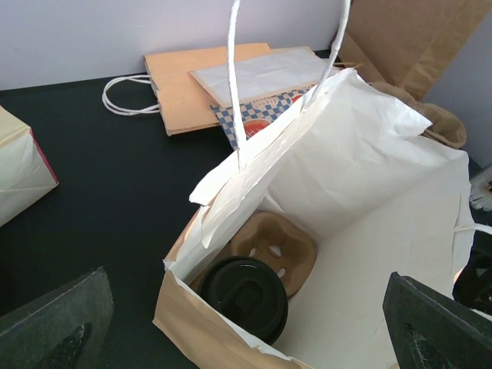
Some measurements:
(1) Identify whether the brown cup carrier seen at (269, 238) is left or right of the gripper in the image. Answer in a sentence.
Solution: Measured against the claw, the brown cup carrier seen at (269, 238) lies right.
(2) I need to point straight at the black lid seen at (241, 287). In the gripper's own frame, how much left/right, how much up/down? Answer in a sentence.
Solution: In the gripper's frame, pointing the fingers straight at the black lid seen at (241, 287) calls for a shift of 8 mm left and 132 mm down.
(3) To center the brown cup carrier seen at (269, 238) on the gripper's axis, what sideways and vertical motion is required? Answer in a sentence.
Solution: The sideways and vertical offset from the gripper's axis to the brown cup carrier seen at (269, 238) is 26 mm right and 180 mm down.
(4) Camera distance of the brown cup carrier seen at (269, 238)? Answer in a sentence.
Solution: From where the picture was taken, the brown cup carrier seen at (269, 238) is about 427 mm away.
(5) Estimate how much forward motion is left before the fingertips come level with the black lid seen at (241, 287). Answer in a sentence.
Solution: The black lid seen at (241, 287) lies ahead of the gripper tips, along the gripper axis, by 136 mm.
